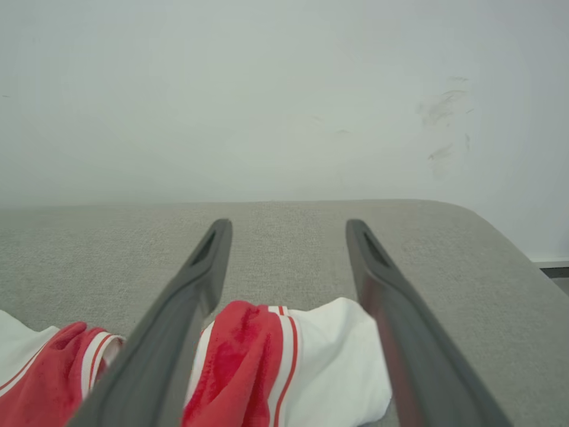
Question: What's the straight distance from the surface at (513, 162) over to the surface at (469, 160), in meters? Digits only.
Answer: 0.101

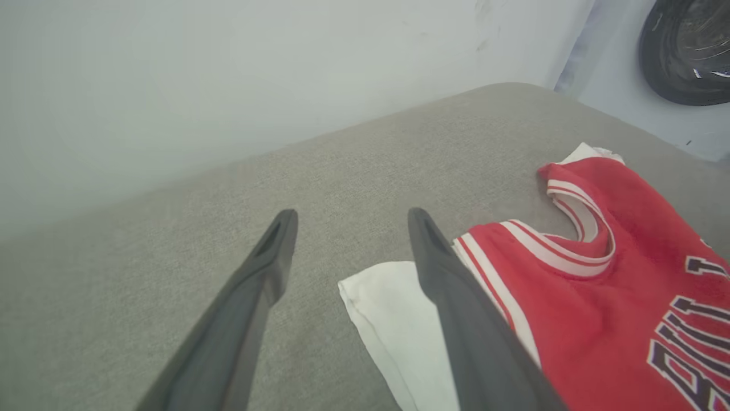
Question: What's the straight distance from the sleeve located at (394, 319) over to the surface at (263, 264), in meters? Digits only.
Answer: 0.161

